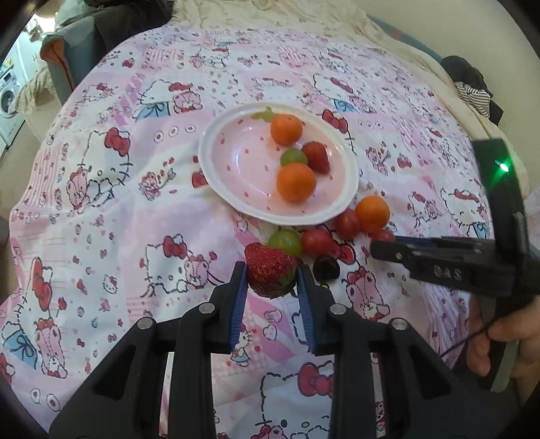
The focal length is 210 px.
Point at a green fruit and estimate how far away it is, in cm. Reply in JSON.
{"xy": [287, 241], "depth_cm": 19.2}
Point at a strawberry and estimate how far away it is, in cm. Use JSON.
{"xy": [270, 268], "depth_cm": 11.1}
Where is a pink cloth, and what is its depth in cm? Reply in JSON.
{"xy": [120, 229], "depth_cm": 16.4}
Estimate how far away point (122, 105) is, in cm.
22.3
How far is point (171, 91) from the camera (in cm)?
27.4
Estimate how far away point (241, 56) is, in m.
0.373
